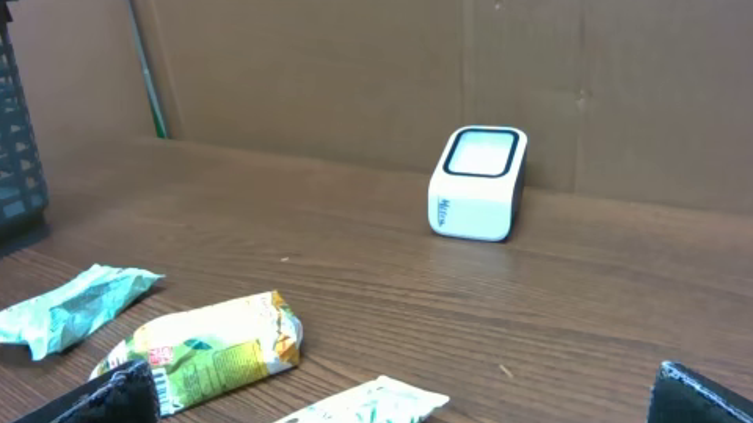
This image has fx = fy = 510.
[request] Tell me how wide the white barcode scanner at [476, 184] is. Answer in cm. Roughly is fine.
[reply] About 9 cm
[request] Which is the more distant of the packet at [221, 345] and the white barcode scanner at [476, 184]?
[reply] The white barcode scanner
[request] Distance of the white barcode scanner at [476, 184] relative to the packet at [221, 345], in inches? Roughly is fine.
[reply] About 11 in
